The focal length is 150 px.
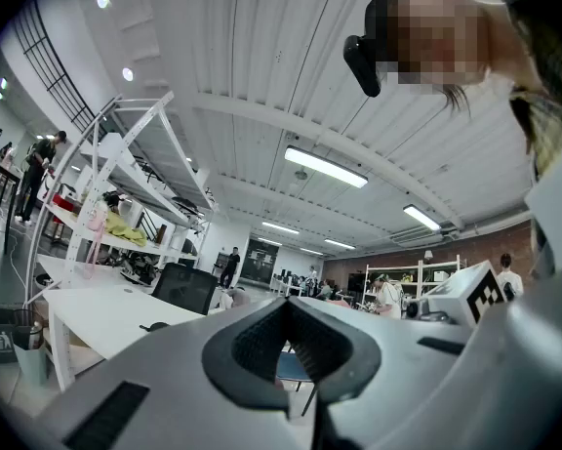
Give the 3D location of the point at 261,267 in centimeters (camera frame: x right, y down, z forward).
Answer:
(-68.9, 155.4, 519.7)

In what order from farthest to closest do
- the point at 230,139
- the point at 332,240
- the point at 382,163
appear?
the point at 332,240 > the point at 230,139 > the point at 382,163

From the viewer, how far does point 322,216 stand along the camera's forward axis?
3624 millimetres

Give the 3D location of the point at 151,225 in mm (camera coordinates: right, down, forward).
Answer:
(-4767, 34, 4455)

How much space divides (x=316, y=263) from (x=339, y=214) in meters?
2.601

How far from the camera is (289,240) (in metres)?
5.203

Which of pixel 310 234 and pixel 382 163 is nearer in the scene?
pixel 382 163

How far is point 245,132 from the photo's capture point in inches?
78.64

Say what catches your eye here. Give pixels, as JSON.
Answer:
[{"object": "case", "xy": [155, 324]}]

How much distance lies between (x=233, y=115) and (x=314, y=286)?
538.6 cm

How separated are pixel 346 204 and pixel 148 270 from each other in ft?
11.982

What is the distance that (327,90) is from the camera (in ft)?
3.902

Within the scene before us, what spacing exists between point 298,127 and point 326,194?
1.749 m

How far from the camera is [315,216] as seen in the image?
4.053 meters

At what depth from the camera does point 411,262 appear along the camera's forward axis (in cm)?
330.7

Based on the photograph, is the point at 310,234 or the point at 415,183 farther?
the point at 310,234

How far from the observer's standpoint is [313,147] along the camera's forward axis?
1.978 meters

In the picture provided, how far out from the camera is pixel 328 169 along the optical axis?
1.829 m
